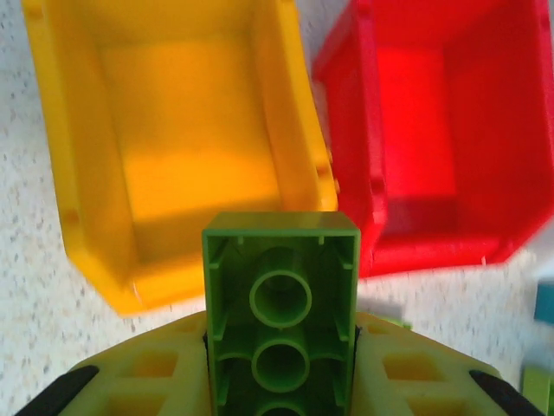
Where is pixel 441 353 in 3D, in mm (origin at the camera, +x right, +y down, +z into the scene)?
(33, 29, 66)

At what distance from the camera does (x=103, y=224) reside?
6.45 inches

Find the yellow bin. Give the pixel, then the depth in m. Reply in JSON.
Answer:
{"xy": [78, 174], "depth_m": 0.145}

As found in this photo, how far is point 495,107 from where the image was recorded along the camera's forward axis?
21.9 cm

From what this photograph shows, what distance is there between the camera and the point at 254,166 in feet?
0.76

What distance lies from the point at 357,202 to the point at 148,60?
6.49 inches

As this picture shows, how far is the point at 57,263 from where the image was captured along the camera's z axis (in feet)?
0.68

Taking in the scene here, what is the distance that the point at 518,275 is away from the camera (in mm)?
269

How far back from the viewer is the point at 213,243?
7.3 centimetres

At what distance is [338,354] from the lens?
0.07 metres

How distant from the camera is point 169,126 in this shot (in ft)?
0.73

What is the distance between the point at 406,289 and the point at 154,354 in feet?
0.73

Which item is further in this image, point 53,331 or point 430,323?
point 430,323

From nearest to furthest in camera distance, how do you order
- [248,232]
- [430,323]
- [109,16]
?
1. [248,232]
2. [109,16]
3. [430,323]

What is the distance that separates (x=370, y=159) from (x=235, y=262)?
0.356 feet

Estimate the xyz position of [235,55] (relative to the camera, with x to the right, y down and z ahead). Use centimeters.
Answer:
(-2.8, -10.4, 23.1)

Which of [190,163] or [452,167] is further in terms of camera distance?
[452,167]

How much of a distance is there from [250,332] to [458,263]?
19.2 cm
